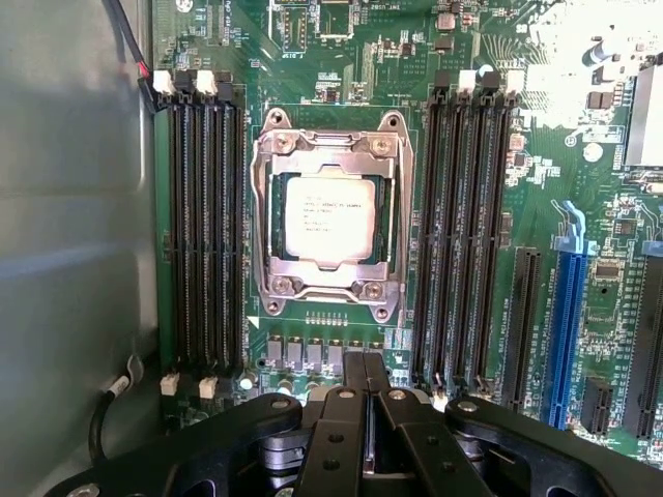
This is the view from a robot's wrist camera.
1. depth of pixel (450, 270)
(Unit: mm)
~200 mm
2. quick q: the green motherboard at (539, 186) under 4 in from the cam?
no
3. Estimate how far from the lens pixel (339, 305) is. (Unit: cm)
~21.0 cm
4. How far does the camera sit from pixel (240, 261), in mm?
~209 mm
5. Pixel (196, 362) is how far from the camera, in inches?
~8.6 in
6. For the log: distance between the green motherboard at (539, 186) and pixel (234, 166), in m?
~0.148 m
